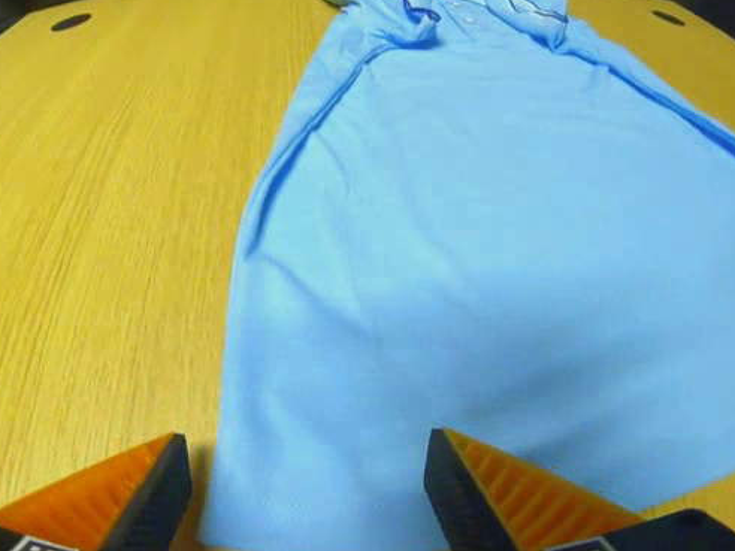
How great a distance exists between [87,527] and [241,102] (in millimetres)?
280

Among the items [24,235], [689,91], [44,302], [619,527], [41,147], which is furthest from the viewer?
[689,91]

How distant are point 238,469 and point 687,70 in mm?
536

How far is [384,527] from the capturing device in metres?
0.13

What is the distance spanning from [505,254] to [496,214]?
2.7 cm

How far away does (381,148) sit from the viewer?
0.25m

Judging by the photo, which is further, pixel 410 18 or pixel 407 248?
pixel 410 18

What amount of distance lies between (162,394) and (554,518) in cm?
13.8

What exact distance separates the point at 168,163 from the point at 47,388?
152mm

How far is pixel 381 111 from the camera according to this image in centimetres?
27.4

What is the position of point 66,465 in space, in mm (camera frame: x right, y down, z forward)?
(-106, 81, 135)

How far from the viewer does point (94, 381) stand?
0.16 m

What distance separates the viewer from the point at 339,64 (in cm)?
29.9

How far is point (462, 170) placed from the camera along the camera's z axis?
0.790 feet

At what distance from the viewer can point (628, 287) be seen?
19.5cm

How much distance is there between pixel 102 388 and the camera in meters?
0.16

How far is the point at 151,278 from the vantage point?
0.19m

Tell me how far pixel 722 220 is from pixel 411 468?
0.24 meters

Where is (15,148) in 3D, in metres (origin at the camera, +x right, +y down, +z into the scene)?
(-0.240, -0.097, 0.252)

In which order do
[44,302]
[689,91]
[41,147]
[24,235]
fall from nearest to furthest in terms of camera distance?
[44,302], [24,235], [41,147], [689,91]

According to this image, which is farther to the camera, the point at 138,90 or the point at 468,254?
the point at 138,90

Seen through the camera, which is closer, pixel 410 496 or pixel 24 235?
pixel 410 496

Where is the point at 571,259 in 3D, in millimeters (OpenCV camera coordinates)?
(94, -7, 205)
